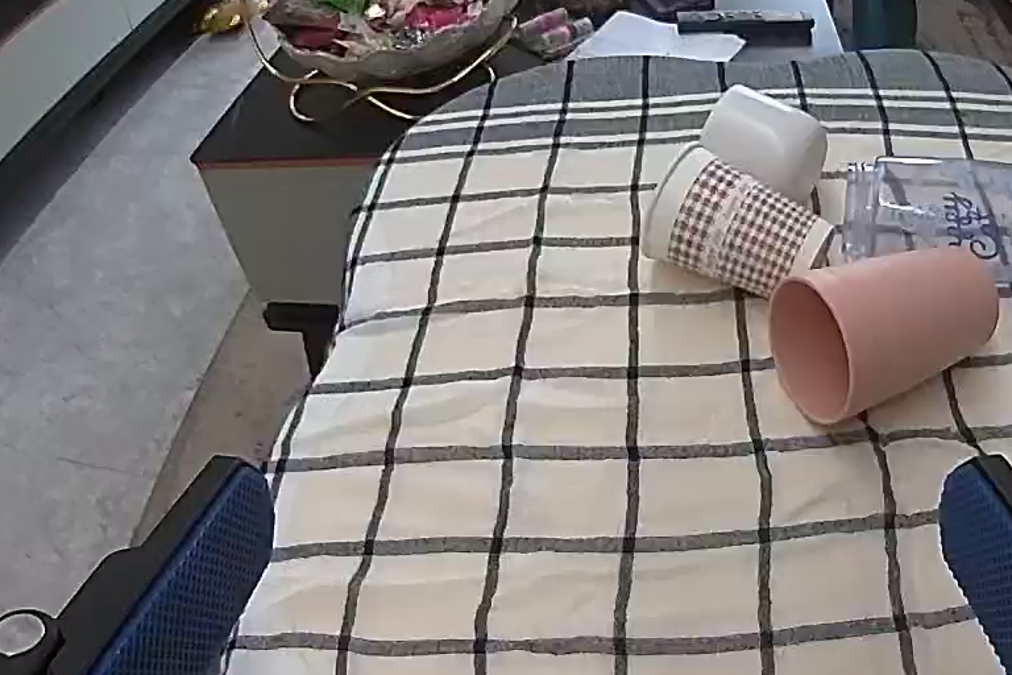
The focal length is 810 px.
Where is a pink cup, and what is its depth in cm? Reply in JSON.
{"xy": [875, 328], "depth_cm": 34.6}
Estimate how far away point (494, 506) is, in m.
0.358
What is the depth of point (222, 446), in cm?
97.7
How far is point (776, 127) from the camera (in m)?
0.477
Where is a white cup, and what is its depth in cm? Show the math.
Pixel: (750, 132)
Edge pixels: (713, 110), (822, 168)
Size in the image = sqrt((822 - 713)^2 + (168 - 110)^2) = 123 px
Actual size ≈ 7.5 cm
Depth = focal length * actual size / size in the image = 810 * 7.5 / 123 = 49.4 cm
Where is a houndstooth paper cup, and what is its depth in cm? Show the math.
Pixel: (714, 222)
Edge pixels: (710, 278), (764, 184)
Size in the image = sqrt((764 - 710)^2 + (278 - 184)^2) = 108 px
Actual size ≈ 5.8 cm
Depth = focal length * actual size / size in the image = 810 * 5.8 / 108 = 43.5 cm
